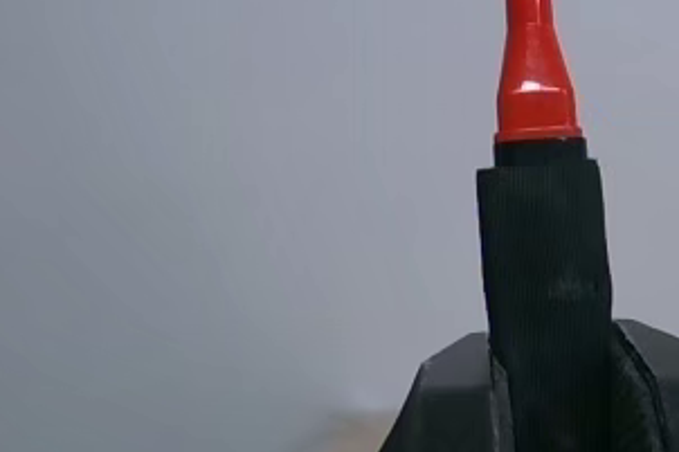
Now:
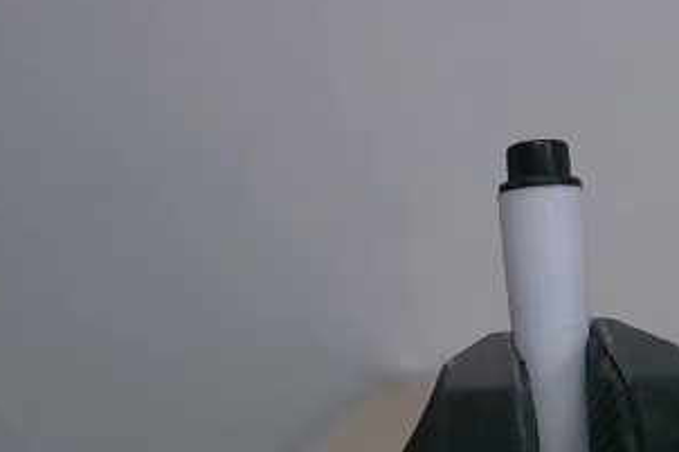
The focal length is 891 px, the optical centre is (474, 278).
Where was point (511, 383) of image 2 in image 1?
on the gripper
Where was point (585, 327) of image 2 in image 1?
on the gripper
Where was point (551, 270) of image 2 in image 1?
moved
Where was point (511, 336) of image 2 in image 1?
on the gripper
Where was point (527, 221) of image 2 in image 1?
moved
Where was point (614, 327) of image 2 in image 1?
on the gripper
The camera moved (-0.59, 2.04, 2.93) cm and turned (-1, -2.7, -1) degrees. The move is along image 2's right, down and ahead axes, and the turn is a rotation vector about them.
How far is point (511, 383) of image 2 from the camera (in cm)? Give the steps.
Match in image 1: it moves with the camera, so can't triangulate
Depth ≈ 8.0 cm
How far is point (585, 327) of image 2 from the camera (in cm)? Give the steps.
Match in image 1: it moves with the camera, so can't triangulate
Depth ≈ 9.5 cm
